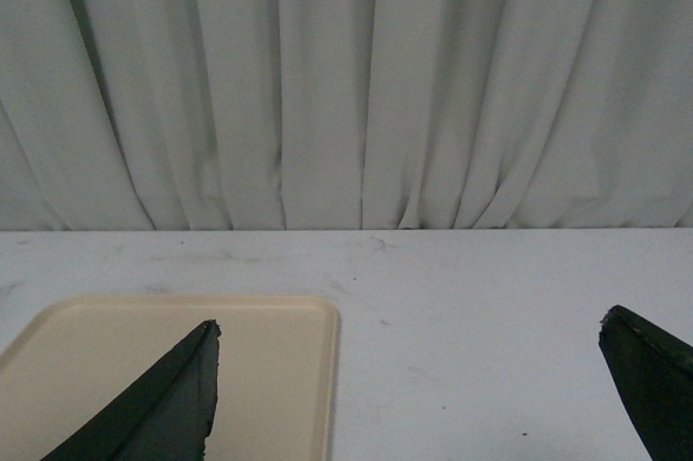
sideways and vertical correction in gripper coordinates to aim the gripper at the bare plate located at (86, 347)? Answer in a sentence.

Aligning the claw with the bare plate located at (86, 347) in the gripper frame takes 26.3 centimetres to the left and 26.0 centimetres down.

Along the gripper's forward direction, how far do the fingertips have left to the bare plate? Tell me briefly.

About 24.6 centimetres.

